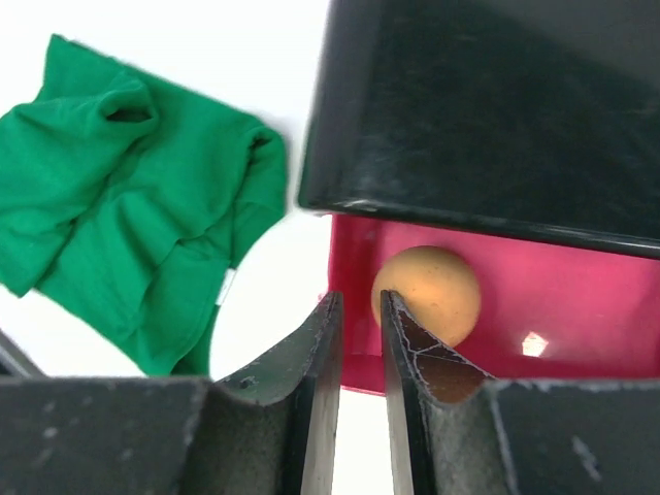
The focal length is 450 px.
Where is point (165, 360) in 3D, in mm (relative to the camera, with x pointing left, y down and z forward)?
(121, 84, 340)

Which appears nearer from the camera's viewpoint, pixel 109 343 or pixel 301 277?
pixel 301 277

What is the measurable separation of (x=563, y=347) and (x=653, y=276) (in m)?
0.041

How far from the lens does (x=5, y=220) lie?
0.385 meters

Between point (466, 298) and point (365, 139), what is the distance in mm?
66

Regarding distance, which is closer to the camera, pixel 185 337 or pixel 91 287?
pixel 185 337

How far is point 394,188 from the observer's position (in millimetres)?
134

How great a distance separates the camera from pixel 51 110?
0.331m

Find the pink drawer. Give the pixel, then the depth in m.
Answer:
(590,299), 0.160 m

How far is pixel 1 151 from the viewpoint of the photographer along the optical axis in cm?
35.8

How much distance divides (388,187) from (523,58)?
0.054 m

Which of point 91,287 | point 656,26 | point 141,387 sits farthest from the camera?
point 91,287

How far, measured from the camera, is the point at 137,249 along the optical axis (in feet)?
1.198

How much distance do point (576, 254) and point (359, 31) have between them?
0.112 m

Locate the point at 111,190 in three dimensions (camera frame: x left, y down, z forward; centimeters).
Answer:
(17.6, -4.6, 37.5)

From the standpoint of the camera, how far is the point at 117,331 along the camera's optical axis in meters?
0.373

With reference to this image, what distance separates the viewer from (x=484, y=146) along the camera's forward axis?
0.415ft

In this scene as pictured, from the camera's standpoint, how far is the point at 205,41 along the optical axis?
14.69 inches
